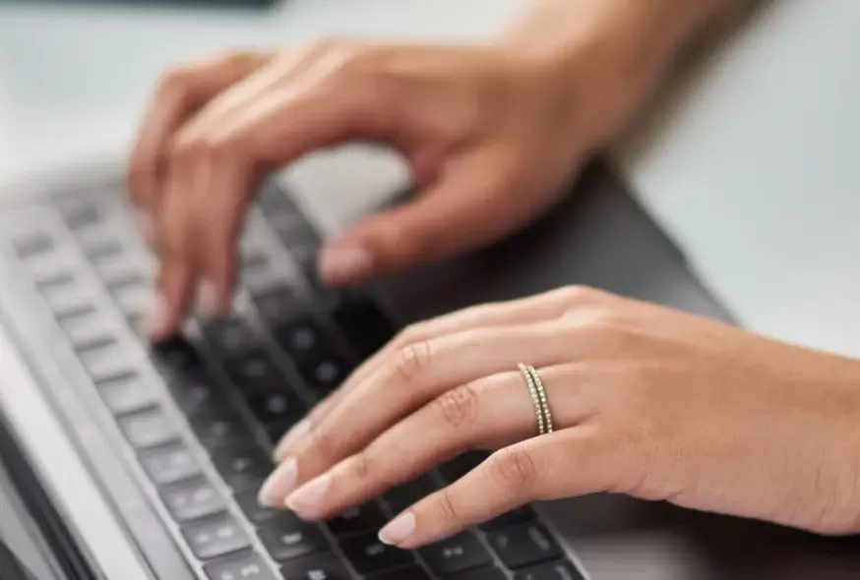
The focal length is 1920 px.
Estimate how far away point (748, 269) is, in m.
0.54
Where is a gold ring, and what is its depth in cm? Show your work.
Location: (537, 398)
Opposite edges: (527, 365), (548, 433)
Size in the image = √((548 - 527)² + (433 - 365)²) = 71 px
Real size ≈ 1.7 cm
Depth = focal length × real size / size in the image = 1920 × 1.7 / 71 = 46.0 cm
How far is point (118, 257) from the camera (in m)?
0.56
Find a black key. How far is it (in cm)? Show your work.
Location: (523, 545)
Opposite edges: (488, 540), (560, 548)
Size in the image = √((560 - 488)² + (548 - 540)²) = 72 px
Real size ≈ 1.8 cm
Depth = focal length × real size / size in the image = 1920 × 1.8 / 72 = 48.0 cm
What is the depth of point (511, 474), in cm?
45.3
